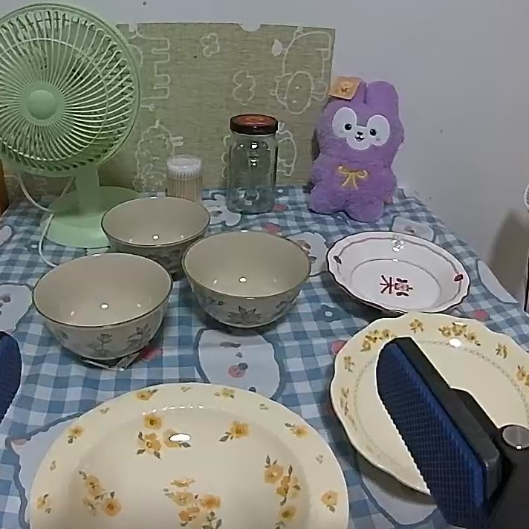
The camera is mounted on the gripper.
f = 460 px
Question: Suppose the right side of the image were blacked out. Would the green fan located at [49, 75] be hidden?
A: no B: yes
Answer: A

Question: From the camera's angle, does the purple plush toy located at [359, 132] head right if it's pushed away from the green fan located at [49, 75]?
A: no B: yes
Answer: B

Question: If I poke the right side of the small jar located at [251, 166], as seen in the image, does it move closer to the purple plush toy located at [359, 132]?
A: no B: yes
Answer: A

